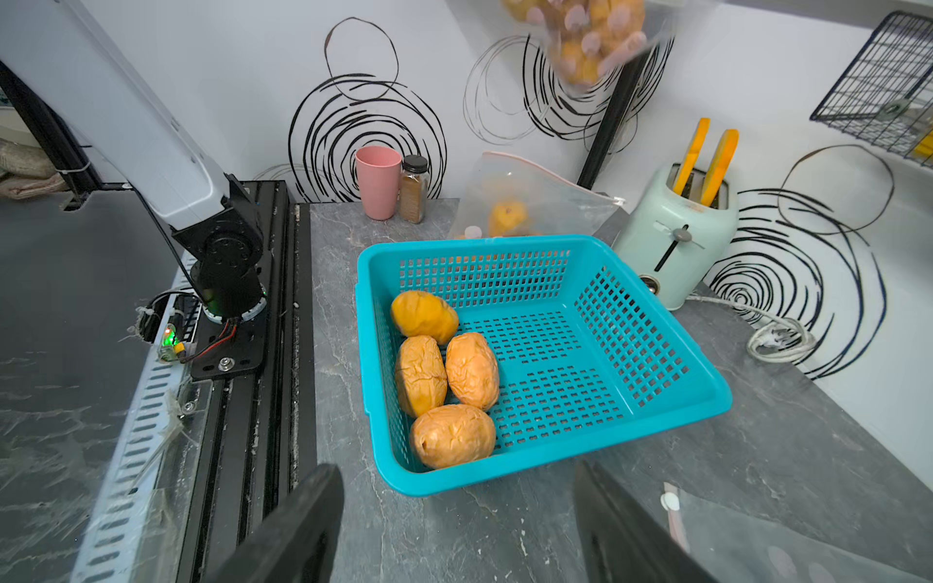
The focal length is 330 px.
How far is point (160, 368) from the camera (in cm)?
35.9
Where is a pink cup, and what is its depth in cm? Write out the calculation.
Pixel: (377, 159)
Edges: (357, 182), (399, 182)
Size in pixels = 399 - 357 = 42 px
Real size: about 7.1 cm
Distance = focal length * real size / size in pixels = 330 * 7.1 / 42 = 55.8 cm
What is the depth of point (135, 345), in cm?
37.1
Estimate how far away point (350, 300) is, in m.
0.469
